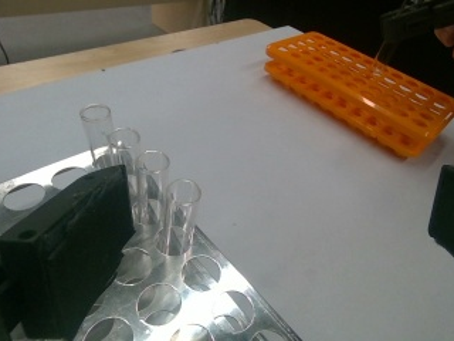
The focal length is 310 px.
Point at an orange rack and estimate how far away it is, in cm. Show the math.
Location: (386, 104)
Edges: (267, 47), (438, 133)
Size in the image = √((438 − 267)² + (133 − 47)²) = 191 px
Real size ≈ 23.7 cm
Distance = focal length × real size ÷ size in the image = 310 × 23.7 ÷ 191 = 38.5 cm
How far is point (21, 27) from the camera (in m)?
1.739
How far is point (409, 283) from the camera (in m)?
0.246
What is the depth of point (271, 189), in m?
0.294
